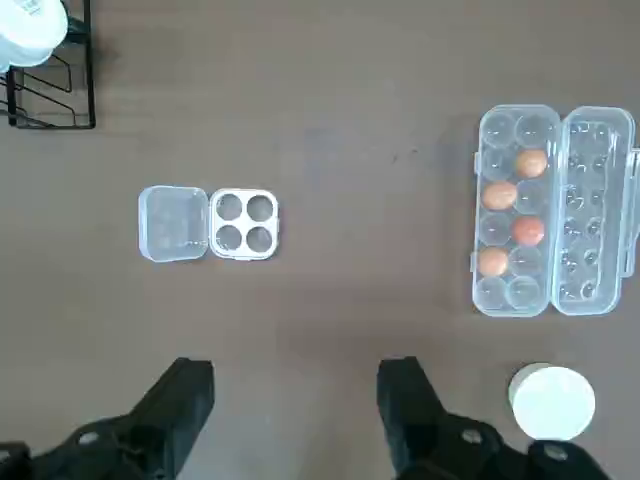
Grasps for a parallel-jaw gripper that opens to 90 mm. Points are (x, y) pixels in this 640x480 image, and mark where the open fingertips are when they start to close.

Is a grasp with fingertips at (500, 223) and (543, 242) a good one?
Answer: Yes

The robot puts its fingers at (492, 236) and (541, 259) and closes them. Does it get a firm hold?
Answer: No

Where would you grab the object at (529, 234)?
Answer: [[496, 223], [547, 241]]

